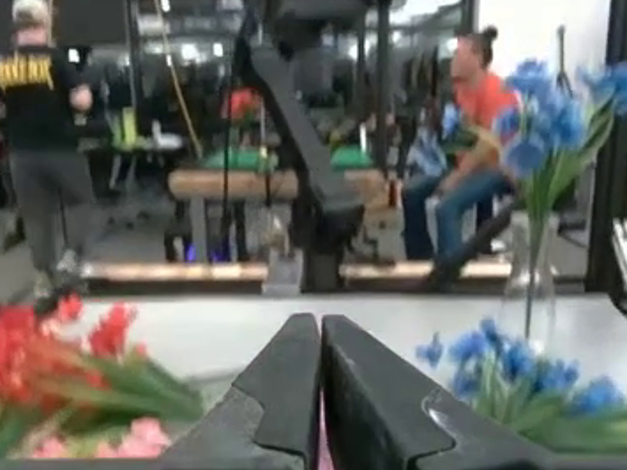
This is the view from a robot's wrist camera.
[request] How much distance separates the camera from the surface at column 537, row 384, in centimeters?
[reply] It's roughly 49.0 cm from the lens.
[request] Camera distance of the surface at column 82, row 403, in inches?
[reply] The camera is 17.4 in from the surface at column 82, row 403.
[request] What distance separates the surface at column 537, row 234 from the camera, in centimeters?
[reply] About 59.5 cm.
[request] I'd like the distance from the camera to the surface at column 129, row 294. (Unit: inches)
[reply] 31.1 in from the camera.
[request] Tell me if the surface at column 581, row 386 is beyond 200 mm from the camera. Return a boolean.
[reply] True
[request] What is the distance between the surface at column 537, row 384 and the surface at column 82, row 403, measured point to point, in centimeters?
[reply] Around 37.5 cm.
